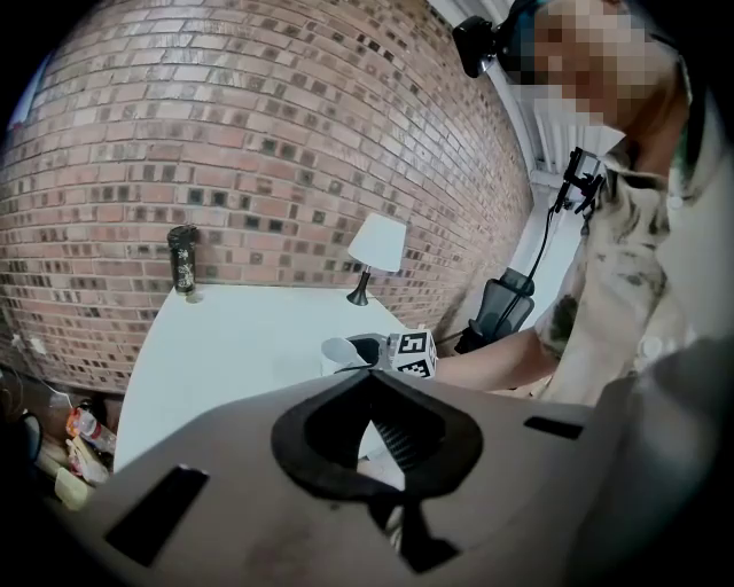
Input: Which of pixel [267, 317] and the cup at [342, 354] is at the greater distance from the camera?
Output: The more distant is pixel [267, 317].
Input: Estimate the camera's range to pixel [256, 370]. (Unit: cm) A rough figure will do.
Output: Roughly 31 cm.
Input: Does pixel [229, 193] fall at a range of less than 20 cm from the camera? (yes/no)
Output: no
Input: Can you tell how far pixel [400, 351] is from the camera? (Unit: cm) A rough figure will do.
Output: Depth: 30 cm.
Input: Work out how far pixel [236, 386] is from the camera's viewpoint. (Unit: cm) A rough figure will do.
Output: About 26 cm from the camera.
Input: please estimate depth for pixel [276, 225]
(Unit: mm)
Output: 522 mm.
